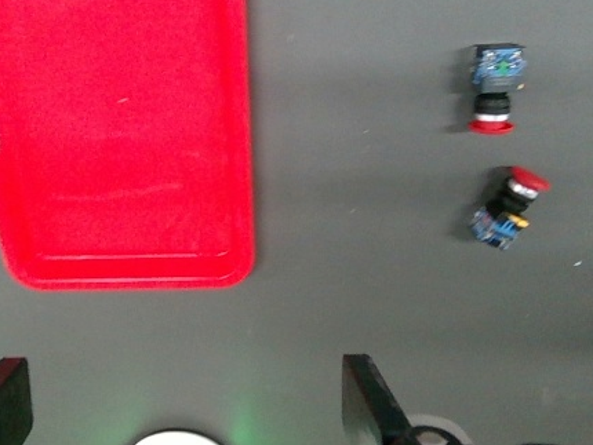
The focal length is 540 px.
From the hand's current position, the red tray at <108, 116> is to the left.
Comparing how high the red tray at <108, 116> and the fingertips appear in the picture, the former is higher.
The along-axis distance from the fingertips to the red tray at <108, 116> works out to 0.37m.
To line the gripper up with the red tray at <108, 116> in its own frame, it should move 0.10m left and 0.10m up.
